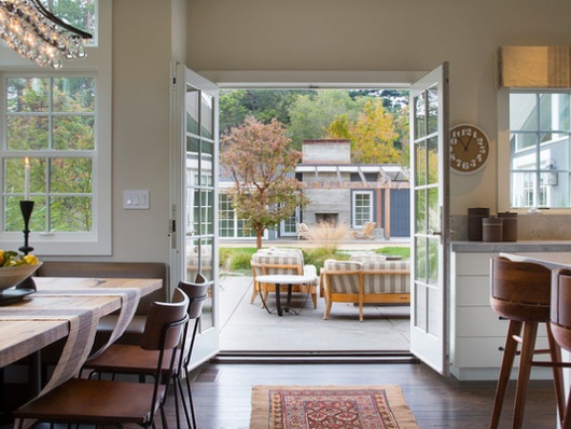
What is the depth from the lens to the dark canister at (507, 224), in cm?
394.1
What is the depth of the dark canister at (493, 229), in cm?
387.1
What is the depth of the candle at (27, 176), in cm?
386.2
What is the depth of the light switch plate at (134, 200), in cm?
381.8
